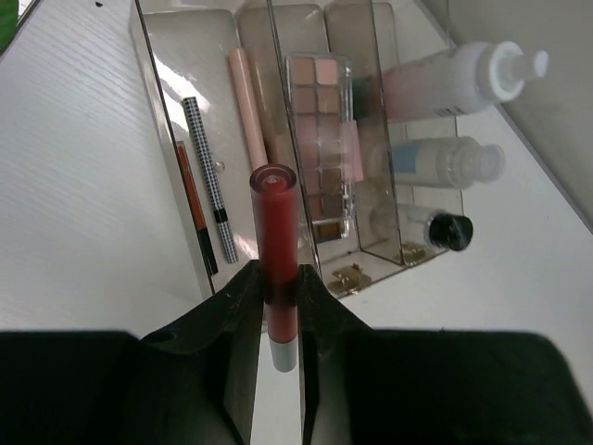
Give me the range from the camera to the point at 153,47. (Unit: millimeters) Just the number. 247
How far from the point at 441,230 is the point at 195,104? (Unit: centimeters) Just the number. 21.1
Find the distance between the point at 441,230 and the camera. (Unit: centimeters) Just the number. 28.6
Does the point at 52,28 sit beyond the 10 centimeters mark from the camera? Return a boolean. true
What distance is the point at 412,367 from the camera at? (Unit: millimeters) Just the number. 32
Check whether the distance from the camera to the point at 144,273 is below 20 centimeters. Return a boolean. false
